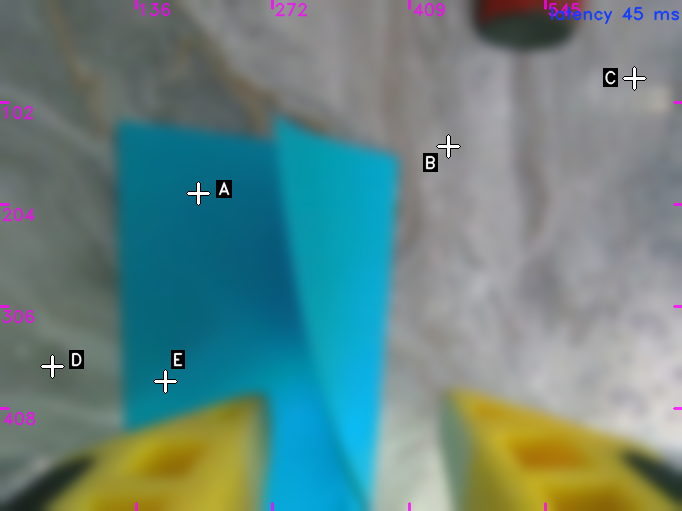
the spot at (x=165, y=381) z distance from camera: 4.1 inches
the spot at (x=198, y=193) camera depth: 4.0 inches
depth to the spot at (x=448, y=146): 7.1 inches
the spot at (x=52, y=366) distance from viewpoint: 3.4 inches
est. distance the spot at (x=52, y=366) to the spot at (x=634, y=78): 19.8 inches
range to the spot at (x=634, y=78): 15.7 inches
